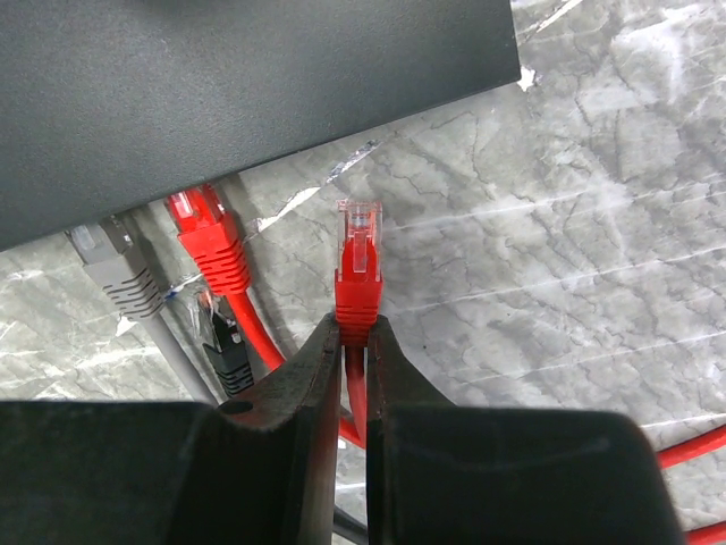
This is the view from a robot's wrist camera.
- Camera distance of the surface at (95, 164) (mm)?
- The camera is 102 millimeters from the surface at (95, 164).
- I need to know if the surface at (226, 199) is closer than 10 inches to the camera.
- Yes
